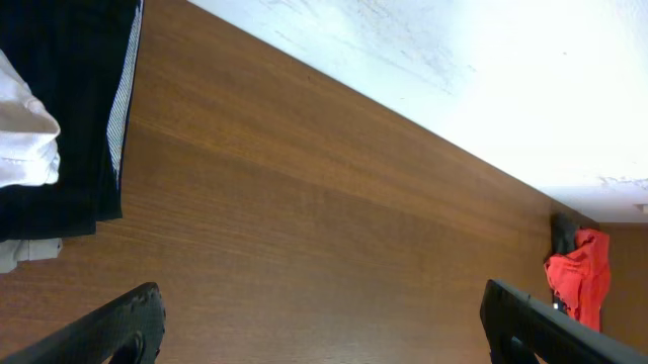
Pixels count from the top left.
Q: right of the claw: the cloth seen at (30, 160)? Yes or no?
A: no
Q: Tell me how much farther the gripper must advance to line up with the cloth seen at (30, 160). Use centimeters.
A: 12 cm
